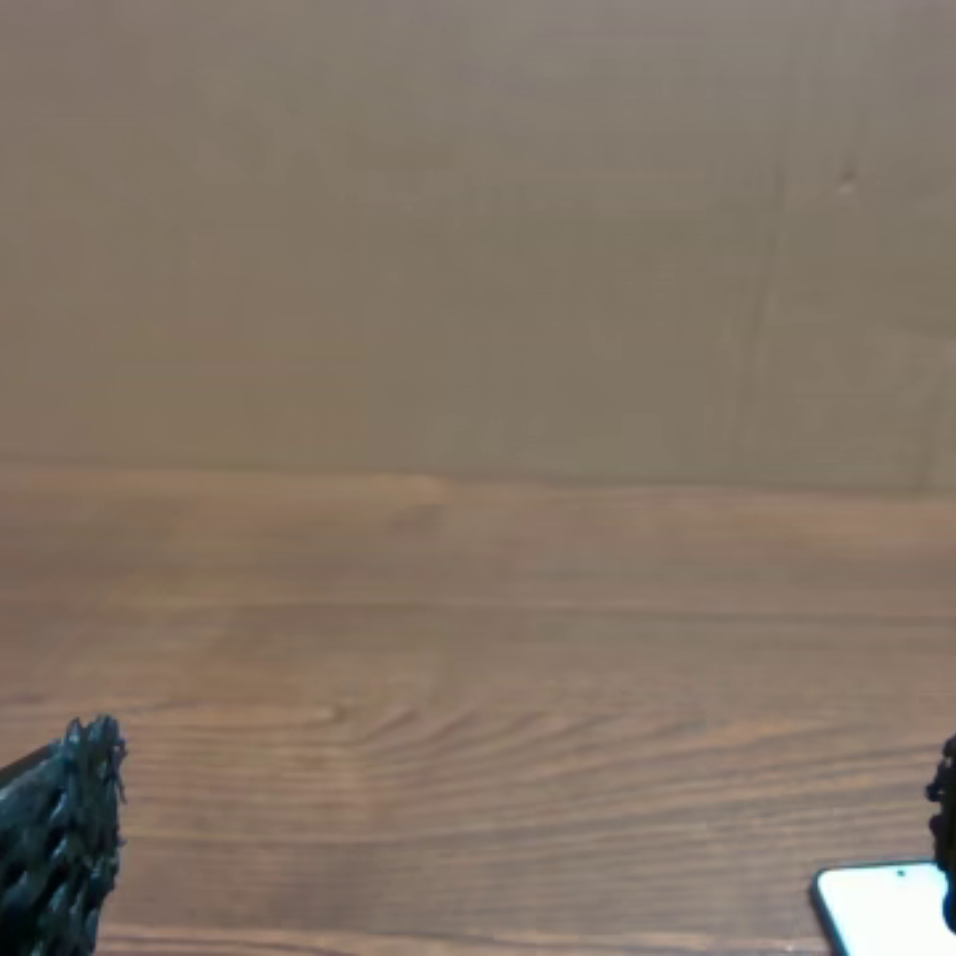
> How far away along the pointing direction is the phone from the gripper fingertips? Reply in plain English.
159 millimetres from the fingertips.
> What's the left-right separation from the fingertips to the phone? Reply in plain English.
It comes to 136 millimetres right.
